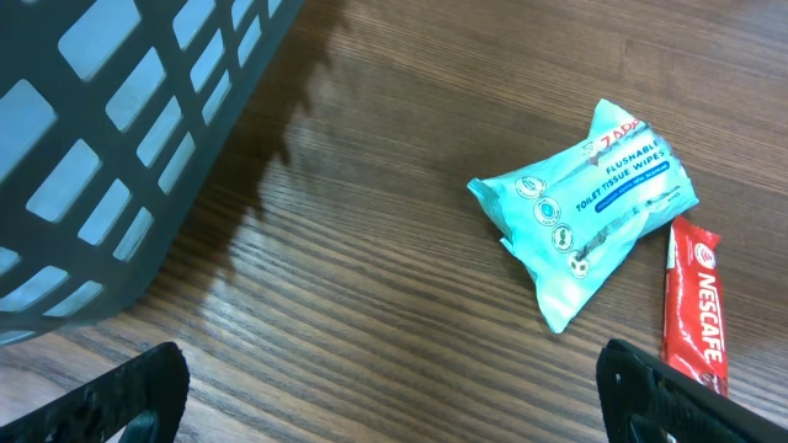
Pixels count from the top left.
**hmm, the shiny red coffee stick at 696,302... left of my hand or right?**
Right.

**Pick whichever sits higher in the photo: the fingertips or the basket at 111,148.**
The basket at 111,148.

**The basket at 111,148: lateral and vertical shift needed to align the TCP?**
3.4in to the left, then 1.6in up.

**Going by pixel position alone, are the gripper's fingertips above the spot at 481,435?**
Yes.

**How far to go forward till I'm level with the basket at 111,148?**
1.8in.

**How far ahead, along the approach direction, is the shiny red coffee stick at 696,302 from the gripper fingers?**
3.8in.

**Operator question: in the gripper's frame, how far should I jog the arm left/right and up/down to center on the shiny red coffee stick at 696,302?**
6.2in to the right, then 2.2in down.

